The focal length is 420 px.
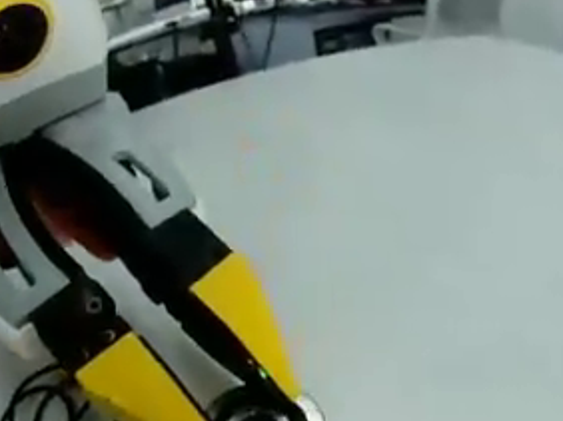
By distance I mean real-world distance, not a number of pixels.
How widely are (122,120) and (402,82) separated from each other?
44.3 cm

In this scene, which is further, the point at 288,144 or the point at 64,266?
the point at 288,144

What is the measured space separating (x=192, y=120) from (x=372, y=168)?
25.1cm

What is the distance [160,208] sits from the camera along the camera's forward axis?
0.132 meters

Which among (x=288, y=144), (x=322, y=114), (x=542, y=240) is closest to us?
(x=542, y=240)

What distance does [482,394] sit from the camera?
5.18 inches

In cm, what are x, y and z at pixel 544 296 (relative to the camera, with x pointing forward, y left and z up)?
(16.9, -12.5, -3.6)

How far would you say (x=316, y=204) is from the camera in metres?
0.263

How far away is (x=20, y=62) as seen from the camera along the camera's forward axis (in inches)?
4.08

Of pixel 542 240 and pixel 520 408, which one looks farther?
pixel 542 240

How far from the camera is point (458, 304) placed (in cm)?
17.4

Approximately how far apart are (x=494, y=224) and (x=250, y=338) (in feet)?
0.563

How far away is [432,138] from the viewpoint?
340 mm

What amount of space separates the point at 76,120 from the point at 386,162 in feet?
0.739

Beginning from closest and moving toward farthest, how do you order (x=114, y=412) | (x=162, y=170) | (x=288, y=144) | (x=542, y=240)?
(x=114, y=412)
(x=162, y=170)
(x=542, y=240)
(x=288, y=144)

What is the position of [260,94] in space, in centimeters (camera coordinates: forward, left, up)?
(53.0, 2.6, 15.0)

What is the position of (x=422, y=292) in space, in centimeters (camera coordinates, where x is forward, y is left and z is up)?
(18.3, -6.5, -3.6)

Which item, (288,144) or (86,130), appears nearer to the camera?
(86,130)

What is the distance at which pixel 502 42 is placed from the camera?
33.44 inches

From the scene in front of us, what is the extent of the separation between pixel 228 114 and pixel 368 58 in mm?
331

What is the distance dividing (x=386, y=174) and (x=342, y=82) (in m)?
0.290

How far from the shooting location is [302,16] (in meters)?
1.938

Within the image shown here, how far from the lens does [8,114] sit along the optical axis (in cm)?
11.0
